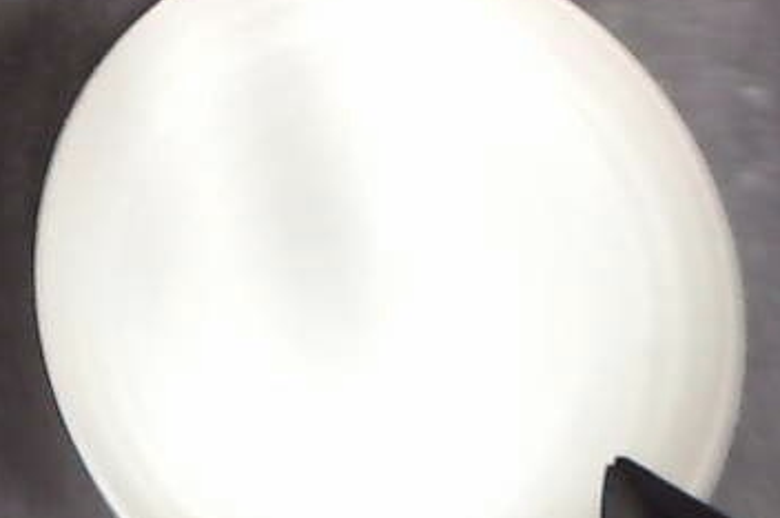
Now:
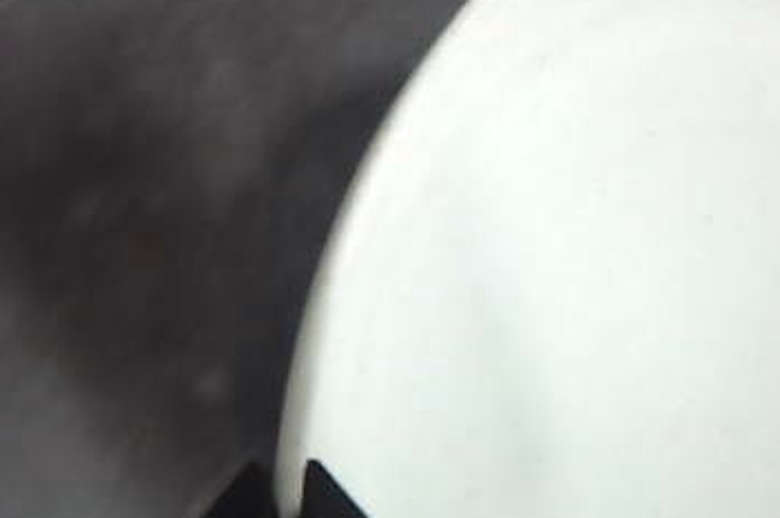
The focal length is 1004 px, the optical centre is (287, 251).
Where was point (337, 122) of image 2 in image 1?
out of view
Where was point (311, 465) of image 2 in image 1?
on the gripper
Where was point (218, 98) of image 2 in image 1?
out of view
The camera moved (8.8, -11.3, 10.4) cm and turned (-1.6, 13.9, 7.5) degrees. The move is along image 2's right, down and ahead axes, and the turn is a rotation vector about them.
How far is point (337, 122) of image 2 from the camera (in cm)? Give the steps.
Match in image 1: out of view, so can't triangulate
Depth ≈ 30.9 cm
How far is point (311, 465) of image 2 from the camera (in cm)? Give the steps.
Match in image 1: it moves with the camera, so can't triangulate
Depth ≈ 12.0 cm
